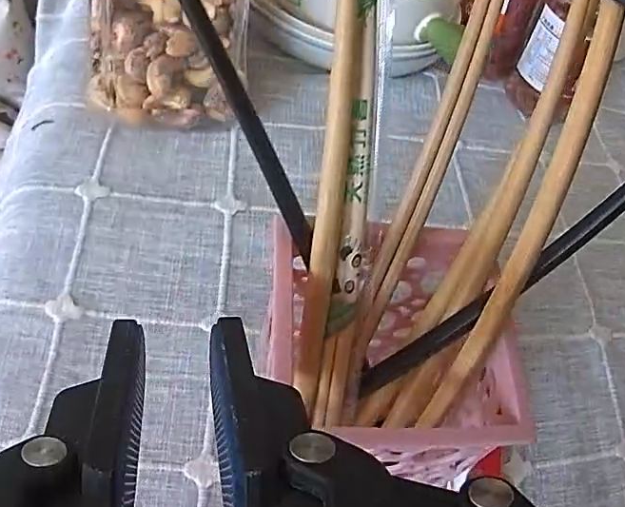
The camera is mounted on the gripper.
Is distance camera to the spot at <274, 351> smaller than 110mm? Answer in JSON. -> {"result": false}
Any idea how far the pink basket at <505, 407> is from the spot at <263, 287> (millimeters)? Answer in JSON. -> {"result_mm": 150}
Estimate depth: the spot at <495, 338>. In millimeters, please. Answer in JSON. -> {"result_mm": 170}
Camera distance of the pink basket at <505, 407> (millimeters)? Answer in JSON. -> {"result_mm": 168}
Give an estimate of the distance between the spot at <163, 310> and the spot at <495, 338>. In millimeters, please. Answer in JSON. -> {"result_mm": 160}
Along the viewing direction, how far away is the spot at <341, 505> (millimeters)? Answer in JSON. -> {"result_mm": 74}
